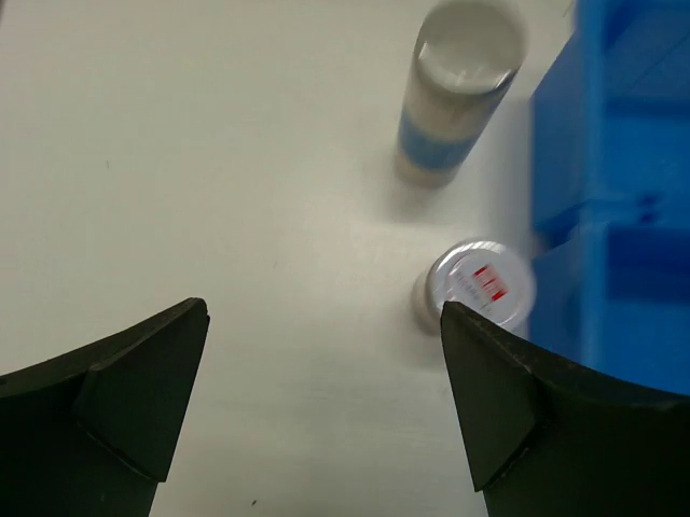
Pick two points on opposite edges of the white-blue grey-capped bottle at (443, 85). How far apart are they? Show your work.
Physical span ≈ 5.6 cm
Edges: (410, 67), (492, 112)
Apparent span = √((492 − 410)² + (112 − 67)²) = 94 px
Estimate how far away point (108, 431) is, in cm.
8.8
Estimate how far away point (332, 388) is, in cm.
34.4
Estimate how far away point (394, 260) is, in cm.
36.1
